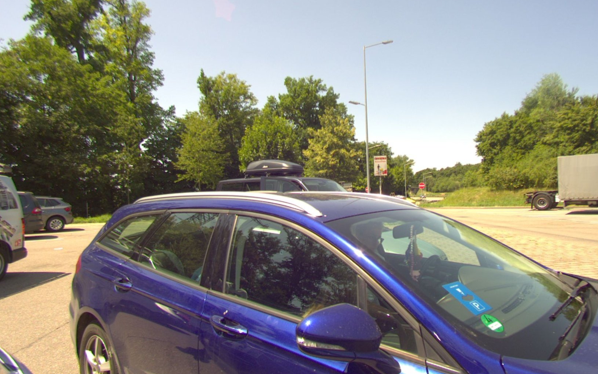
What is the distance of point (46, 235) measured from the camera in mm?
15246

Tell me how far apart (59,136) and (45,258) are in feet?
80.0

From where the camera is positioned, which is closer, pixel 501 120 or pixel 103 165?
pixel 103 165

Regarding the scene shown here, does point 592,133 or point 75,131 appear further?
point 592,133

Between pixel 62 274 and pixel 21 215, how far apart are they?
1.34 meters

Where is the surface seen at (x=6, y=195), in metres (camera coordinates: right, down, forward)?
(-5.38, 0.16, 6.96)

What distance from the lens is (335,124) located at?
24.9 m

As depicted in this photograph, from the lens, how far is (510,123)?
46.0 meters

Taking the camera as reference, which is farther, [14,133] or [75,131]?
[75,131]

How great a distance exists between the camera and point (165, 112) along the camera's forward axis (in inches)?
1740

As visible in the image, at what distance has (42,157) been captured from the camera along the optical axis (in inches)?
988

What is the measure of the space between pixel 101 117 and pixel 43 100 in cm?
381

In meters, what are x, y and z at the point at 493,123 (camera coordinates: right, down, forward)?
(26.45, -8.40, 49.11)

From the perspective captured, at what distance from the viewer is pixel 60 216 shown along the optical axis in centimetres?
1643

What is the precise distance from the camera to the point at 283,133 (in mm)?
35809

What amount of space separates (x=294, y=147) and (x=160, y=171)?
15.3m

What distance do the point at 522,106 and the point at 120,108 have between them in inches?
1880

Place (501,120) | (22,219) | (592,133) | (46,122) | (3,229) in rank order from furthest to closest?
(501,120), (592,133), (46,122), (22,219), (3,229)

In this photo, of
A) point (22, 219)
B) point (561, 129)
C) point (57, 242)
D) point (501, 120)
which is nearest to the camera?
point (22, 219)

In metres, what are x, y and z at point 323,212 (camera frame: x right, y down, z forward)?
(0.17, 0.17, 2.54)

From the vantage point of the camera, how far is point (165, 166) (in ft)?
135

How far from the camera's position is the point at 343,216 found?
2.50 m

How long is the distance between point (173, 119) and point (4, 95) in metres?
20.1
